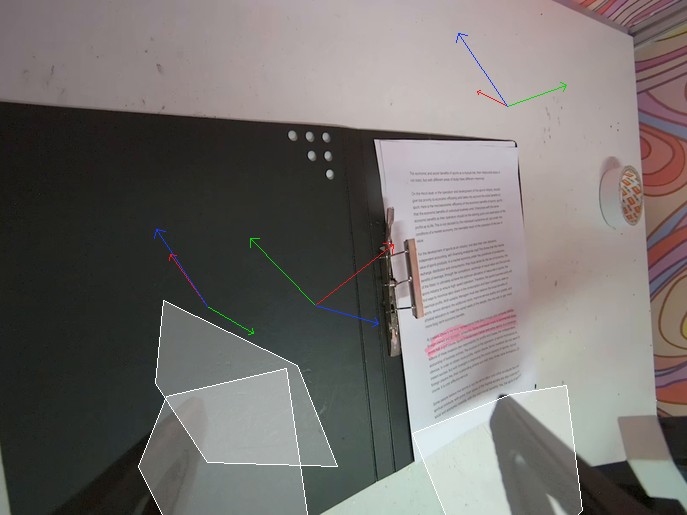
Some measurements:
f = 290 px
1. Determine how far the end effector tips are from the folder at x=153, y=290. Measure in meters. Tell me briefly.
Roughly 0.162 m.
